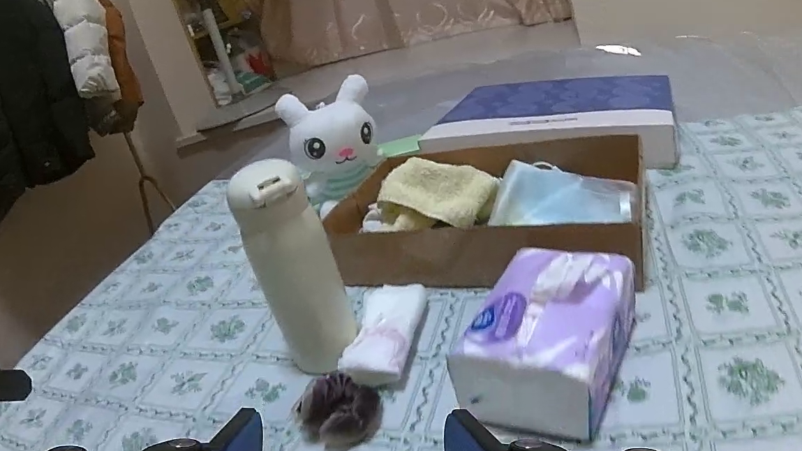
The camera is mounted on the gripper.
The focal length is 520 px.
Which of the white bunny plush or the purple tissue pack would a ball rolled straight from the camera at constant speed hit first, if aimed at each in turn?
The purple tissue pack
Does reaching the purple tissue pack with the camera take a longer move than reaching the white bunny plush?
No
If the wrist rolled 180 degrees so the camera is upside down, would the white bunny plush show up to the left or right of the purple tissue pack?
Right
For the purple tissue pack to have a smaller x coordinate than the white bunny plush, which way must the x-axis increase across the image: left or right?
Left
